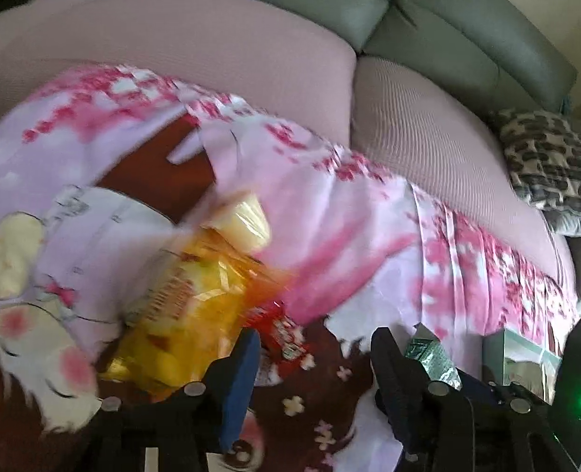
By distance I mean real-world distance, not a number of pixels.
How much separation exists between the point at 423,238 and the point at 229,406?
26.6 cm

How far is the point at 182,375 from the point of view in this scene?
119mm

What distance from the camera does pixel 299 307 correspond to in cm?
19.5

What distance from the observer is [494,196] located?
1.387 ft

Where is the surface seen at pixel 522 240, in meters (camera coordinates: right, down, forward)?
(0.420, -0.002, 0.403)

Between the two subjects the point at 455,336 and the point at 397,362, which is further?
the point at 455,336

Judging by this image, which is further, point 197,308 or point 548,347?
point 548,347

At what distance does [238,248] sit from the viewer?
7.41 inches

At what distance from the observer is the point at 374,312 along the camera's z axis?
213 millimetres

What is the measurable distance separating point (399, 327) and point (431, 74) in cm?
79.2

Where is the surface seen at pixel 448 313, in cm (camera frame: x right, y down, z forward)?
(15.1, 7.2, 24.0)

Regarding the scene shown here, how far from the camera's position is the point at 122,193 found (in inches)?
7.09

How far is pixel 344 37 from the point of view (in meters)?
0.67

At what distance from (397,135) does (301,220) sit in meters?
0.28

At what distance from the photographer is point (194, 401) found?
71 mm

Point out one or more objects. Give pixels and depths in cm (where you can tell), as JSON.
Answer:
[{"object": "patterned pillow", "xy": [568, 164]}, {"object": "yellow bag", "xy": [182, 313], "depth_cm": 12.4}]

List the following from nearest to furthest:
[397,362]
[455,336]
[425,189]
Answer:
[397,362], [455,336], [425,189]

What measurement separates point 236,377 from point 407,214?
25.8cm
